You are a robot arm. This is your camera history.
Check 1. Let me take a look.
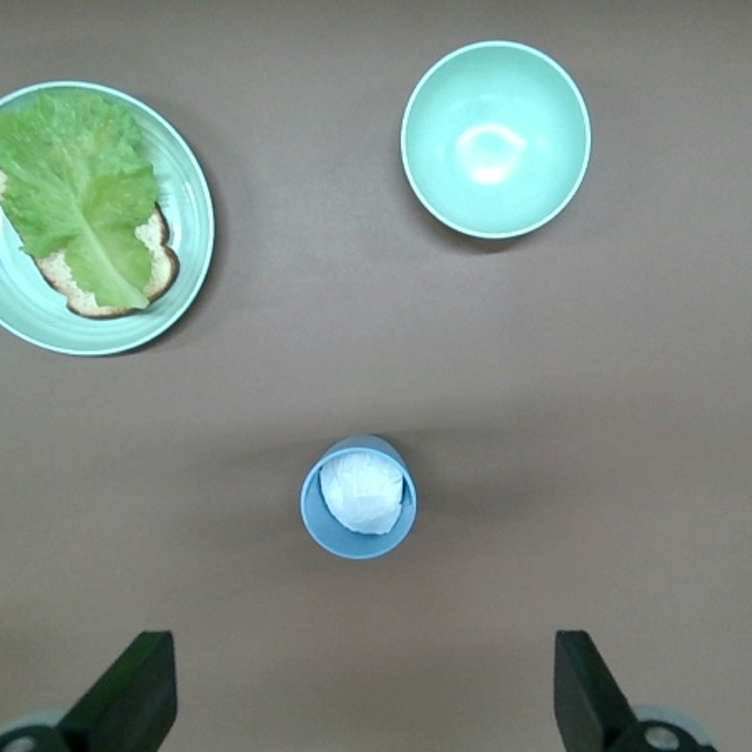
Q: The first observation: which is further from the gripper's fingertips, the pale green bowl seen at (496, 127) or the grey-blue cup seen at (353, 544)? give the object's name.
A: The pale green bowl
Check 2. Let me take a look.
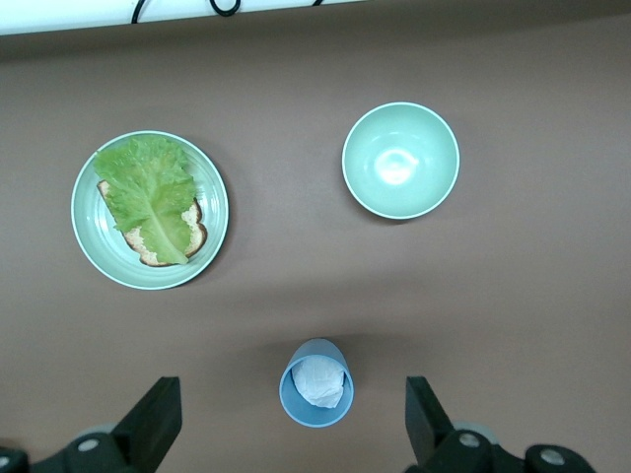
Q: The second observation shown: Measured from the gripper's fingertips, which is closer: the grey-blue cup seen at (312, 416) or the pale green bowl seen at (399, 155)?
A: The grey-blue cup
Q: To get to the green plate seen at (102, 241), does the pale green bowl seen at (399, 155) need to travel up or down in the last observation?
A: Down
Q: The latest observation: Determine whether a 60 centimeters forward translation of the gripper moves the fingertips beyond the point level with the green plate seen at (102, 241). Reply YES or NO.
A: YES
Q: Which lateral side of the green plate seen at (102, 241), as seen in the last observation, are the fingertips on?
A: Right
